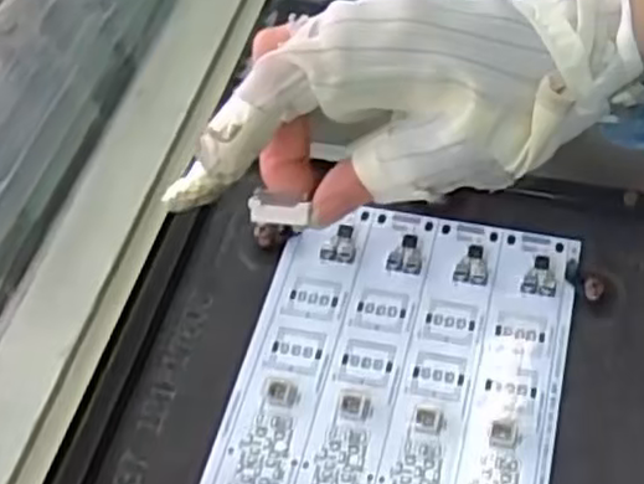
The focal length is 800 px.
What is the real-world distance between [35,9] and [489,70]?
0.228 m

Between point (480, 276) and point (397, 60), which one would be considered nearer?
point (397, 60)

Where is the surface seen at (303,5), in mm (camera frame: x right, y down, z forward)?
(-10, -127, 433)

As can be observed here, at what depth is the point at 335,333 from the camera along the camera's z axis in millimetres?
358

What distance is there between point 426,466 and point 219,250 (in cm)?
13.0

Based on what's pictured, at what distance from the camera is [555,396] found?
327 mm

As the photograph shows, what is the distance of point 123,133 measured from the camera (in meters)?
0.417

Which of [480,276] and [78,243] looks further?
[78,243]

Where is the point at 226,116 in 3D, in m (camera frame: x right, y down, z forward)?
(-0.029, -0.041, 0.270)

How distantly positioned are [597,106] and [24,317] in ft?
0.829

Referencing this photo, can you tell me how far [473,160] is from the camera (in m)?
0.270

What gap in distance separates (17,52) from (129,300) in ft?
0.393

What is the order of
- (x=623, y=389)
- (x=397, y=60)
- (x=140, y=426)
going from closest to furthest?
1. (x=397, y=60)
2. (x=623, y=389)
3. (x=140, y=426)

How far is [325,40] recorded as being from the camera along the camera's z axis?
26.0 cm

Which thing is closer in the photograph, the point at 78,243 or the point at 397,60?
the point at 397,60

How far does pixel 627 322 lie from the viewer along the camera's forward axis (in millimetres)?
333

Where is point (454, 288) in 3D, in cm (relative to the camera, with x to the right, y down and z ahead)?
(5.8, 2.0, 35.5)

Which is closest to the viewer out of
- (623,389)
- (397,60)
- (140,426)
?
(397,60)

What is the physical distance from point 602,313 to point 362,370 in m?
0.104

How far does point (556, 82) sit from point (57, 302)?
232 mm

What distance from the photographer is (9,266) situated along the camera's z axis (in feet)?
1.274

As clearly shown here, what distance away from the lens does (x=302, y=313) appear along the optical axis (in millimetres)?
365

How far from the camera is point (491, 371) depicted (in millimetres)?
337
